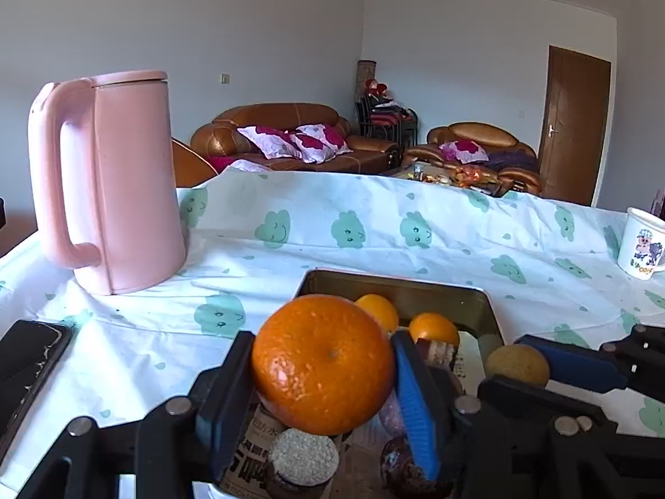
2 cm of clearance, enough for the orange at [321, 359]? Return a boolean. False
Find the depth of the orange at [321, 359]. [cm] 9
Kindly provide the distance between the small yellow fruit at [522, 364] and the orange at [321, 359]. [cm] 9
